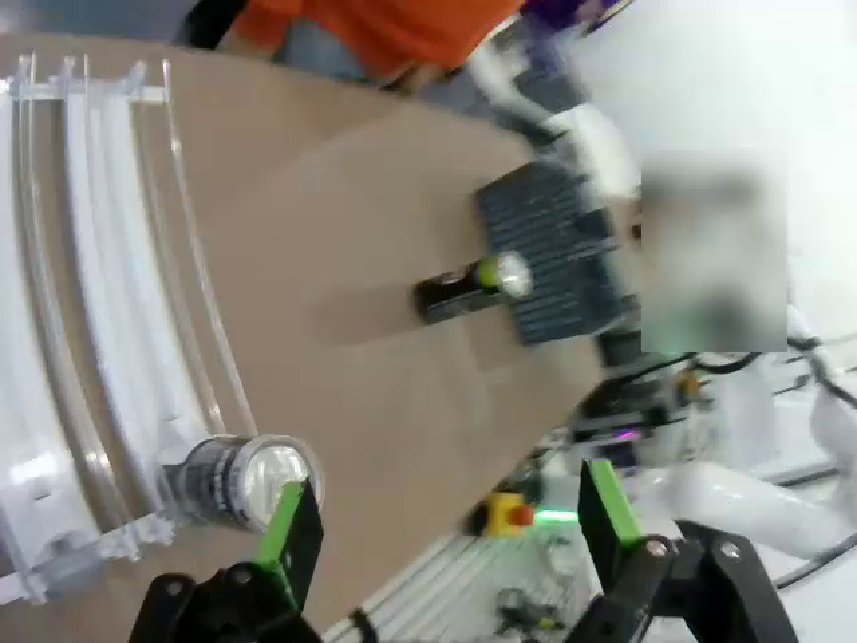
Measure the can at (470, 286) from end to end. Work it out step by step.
Physical size: about 15.2 cm
Edge pixels: (413, 303), (529, 270)
Apparent size = sqrt((529 - 413)^2 + (303 - 270)^2) = 121 px
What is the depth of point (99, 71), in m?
0.311
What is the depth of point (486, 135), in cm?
91.6
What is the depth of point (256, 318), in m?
0.418
